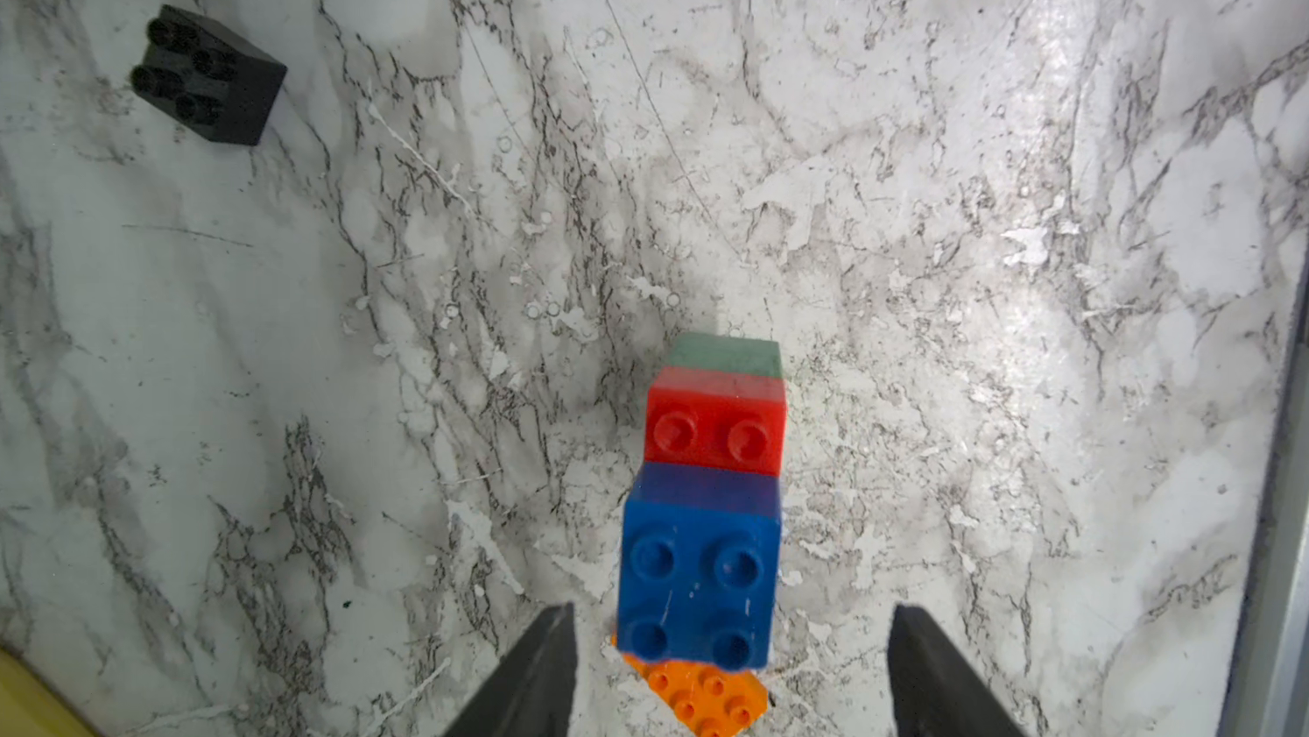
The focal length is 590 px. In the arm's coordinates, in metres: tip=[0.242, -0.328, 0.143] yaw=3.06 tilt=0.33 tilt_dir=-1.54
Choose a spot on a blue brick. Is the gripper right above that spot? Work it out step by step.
Blue brick: pixel (700, 523)
Going straight down, the gripper lands at: (726, 563)
Gap right in the picture ≈ -0.006 m
Gap up in the picture ≈ 0.007 m
Picture right, in the arm's axes = (cos(yaw), sin(yaw)) = (cos(3.06), sin(3.06)) = (-0.997, 0.082)
Picture up, in the arm's axes = (-sin(yaw), cos(yaw)) = (-0.082, -0.997)
Move = gap right × picture right + gap up × picture up = -0.006 × (-0.997, 0.082) + 0.007 × (-0.082, -0.997) = (0.005, -0.007) m
New position = tip + move = (0.242, -0.328) + (0.005, -0.007) = (0.247, -0.335) m
Length of the move = √(0.005² + (-0.007)²) = 0.009 m
Lined up (within 0.02 m)? 0.009 < 0.02, so yes
